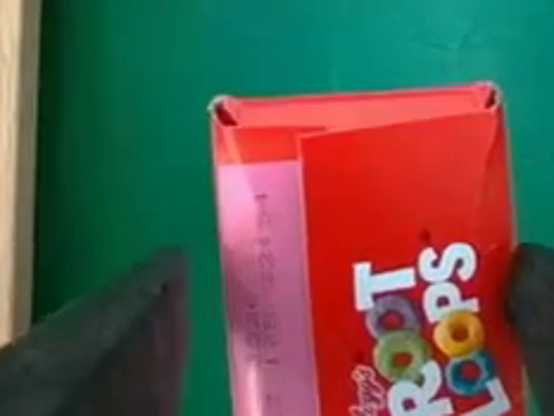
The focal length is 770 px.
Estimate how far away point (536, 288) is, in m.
0.10
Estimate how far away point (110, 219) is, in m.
0.23
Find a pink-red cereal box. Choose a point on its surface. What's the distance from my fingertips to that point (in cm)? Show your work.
Where the fingertips would meet: pixel (356, 280), depth ~ 11.0 cm
Pink-red cereal box: pixel (367, 331), depth ~ 9.6 cm
Ahead = object depth - fingertip depth = 9.6 - 11.0 = -1.4 cm
Right of the fingertips ~ 0.0 cm
Down from the fingertips ~ 0.4 cm
Distance = sqrt(ahead**2 + right**2 + down**2) = sqrt((-1.4)**2 + 0.0**2 + 0.4**2) = 1.5 cm
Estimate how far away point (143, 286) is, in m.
0.09
